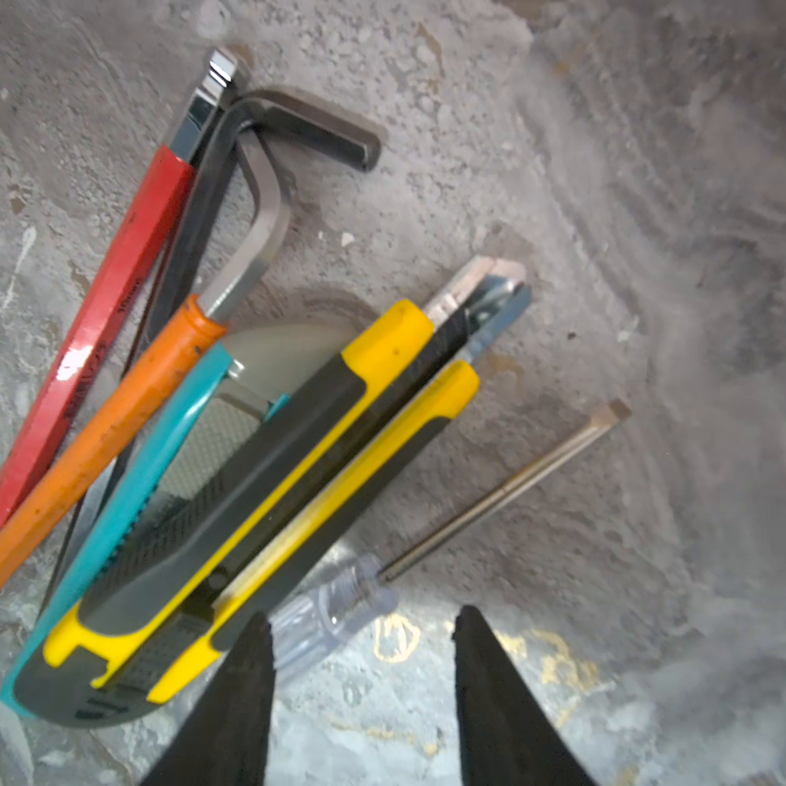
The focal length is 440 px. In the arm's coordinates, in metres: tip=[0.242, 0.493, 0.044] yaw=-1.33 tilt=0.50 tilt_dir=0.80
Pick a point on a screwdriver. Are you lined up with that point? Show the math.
Screwdriver: at (334, 610)
Where the gripper would land: (377, 573)
Gap right in the picture ≈ -0.012 m
Gap up in the picture ≈ -0.011 m
Picture right, in the arm's axes = (cos(yaw), sin(yaw)) = (cos(-1.33), sin(-1.33)) = (0.238, -0.971)
Picture up, in the arm's axes = (-sin(yaw), cos(yaw)) = (0.971, 0.238)
Move = gap right · picture right + gap up · picture up = -0.012 · (0.238, -0.971) + (-0.011) · (0.971, 0.238) = (-0.014, 0.009) m
New position = tip + move = (0.242, 0.493) + (-0.014, 0.009) = (0.228, 0.502) m
Length of the move = √((-0.014)² + 0.009²) = 0.017 m
Lined up (within 0.02 m)? 0.017 < 0.02, so yes
